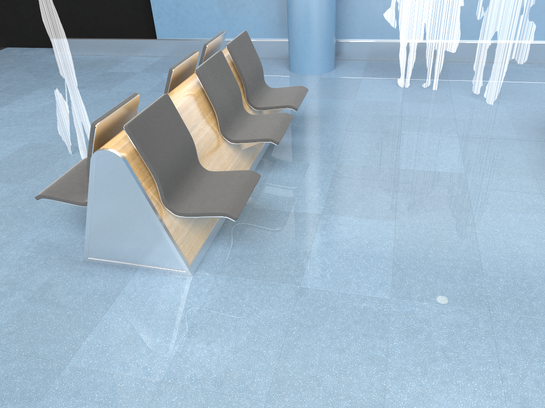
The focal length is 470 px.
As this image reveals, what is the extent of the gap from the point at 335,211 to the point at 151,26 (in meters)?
5.26

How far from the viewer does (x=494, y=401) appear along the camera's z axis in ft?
6.50

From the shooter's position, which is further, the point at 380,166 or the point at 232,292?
the point at 380,166

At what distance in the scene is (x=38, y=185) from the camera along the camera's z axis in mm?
3785

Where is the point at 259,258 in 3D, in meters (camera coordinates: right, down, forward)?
(-0.08, 0.33, 2.86)

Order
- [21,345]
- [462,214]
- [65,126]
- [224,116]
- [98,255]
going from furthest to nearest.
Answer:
1. [65,126]
2. [224,116]
3. [462,214]
4. [98,255]
5. [21,345]

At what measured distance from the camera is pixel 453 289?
8.37 ft

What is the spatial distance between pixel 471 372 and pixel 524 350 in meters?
0.30

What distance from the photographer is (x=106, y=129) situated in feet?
8.54

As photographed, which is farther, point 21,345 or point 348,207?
point 348,207

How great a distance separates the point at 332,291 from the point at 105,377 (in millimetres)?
1216

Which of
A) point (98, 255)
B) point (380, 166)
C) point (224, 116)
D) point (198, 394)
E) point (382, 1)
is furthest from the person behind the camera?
point (382, 1)

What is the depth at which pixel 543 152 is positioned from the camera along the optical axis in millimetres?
3826

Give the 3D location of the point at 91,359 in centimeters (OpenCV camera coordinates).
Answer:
(-87, 75, 228)

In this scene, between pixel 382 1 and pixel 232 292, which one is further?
pixel 382 1

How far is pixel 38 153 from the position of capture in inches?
169

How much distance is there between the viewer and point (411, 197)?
11.0 ft

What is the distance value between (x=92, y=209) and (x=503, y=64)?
12.9ft

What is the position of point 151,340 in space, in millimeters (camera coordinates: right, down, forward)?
(-604, 684, 2356)

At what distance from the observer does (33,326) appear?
2479mm

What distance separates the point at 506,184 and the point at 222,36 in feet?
8.51

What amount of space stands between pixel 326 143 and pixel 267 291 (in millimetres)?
1923

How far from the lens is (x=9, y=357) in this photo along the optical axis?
2311 millimetres
